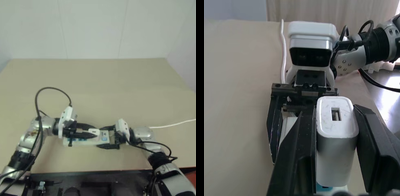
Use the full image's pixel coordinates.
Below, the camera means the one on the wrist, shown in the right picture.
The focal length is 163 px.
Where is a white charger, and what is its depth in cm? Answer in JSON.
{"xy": [335, 135], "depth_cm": 7.7}
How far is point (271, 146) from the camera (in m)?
0.145
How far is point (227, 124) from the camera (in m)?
0.203
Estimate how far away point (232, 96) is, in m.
0.247
